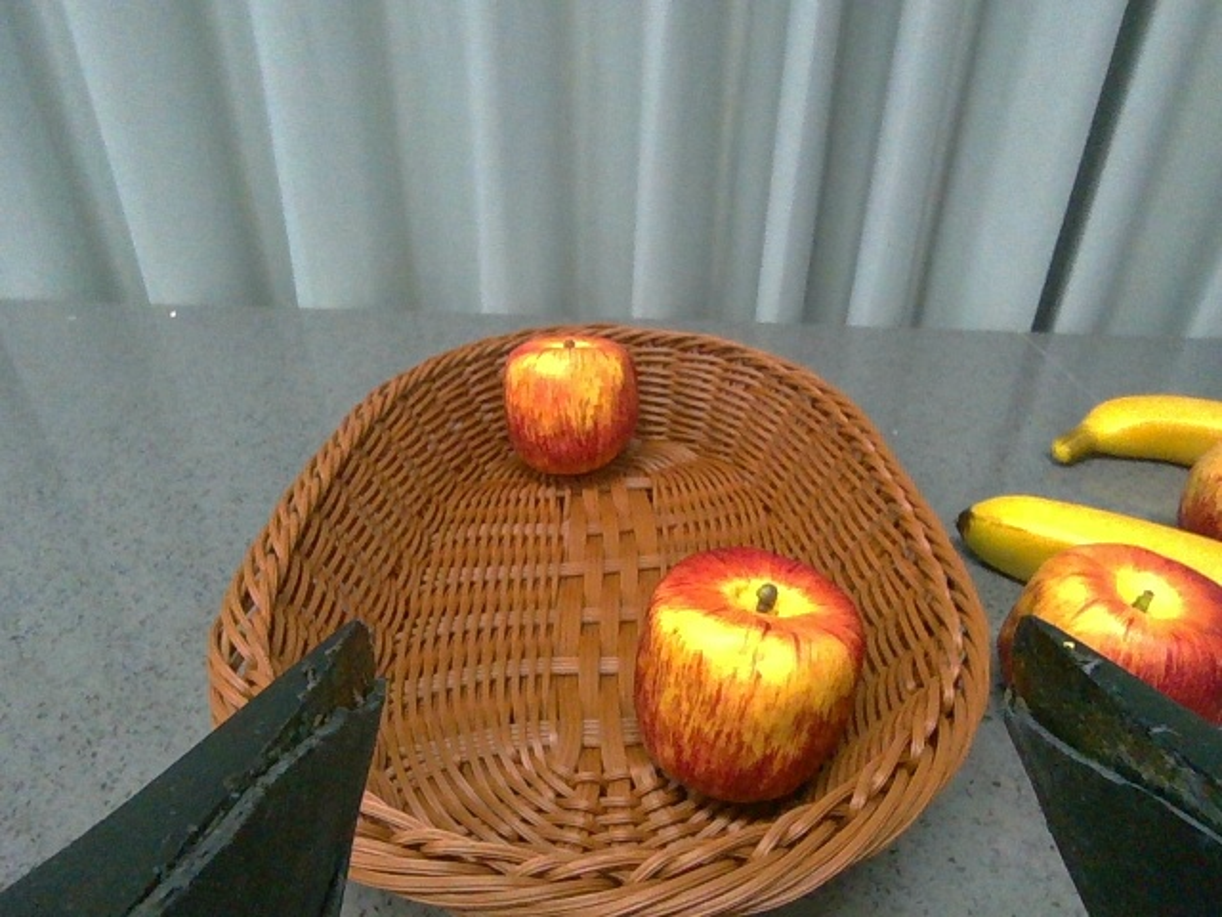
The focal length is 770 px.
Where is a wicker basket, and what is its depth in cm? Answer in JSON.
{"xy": [499, 577], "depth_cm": 33.0}
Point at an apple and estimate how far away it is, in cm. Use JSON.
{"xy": [753, 640], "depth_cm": 20.4}
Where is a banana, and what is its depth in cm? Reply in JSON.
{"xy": [1169, 428], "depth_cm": 44.5}
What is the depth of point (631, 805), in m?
0.235
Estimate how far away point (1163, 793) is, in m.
0.074
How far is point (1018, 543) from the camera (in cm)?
34.6
